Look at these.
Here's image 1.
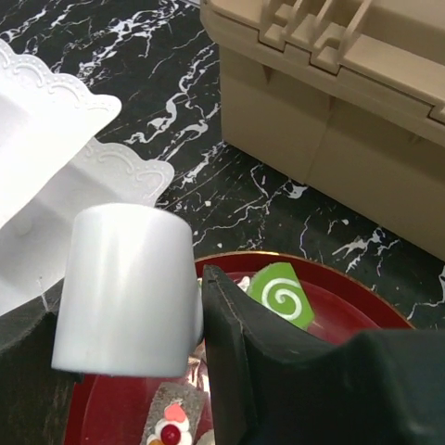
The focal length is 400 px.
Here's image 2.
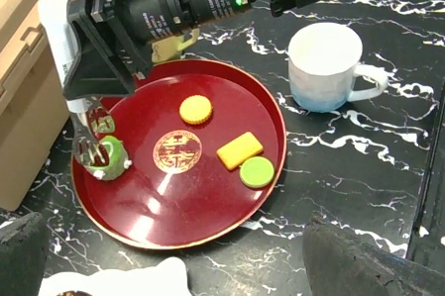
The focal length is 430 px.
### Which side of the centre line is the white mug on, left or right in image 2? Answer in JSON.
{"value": "right"}

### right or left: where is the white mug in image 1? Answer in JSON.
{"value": "left"}

